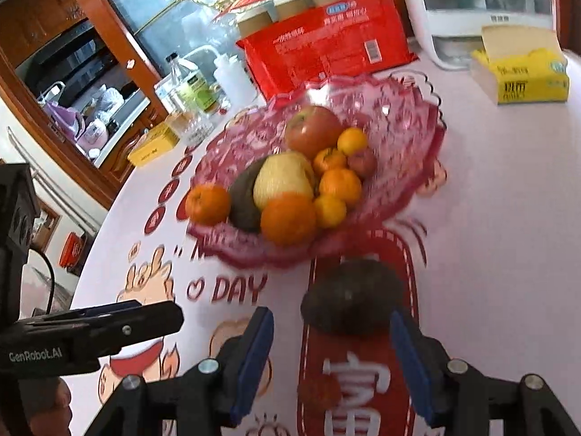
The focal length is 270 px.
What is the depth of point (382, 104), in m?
0.286
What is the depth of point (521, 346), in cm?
15.9
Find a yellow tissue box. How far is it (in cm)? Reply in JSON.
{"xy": [524, 76], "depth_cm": 24.3}
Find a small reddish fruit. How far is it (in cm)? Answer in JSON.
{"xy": [320, 390], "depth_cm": 19.2}
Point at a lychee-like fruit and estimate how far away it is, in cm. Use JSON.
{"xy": [362, 162], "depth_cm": 26.3}
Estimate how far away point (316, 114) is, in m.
0.281
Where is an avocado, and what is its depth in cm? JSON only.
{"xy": [352, 296], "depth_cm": 17.5}
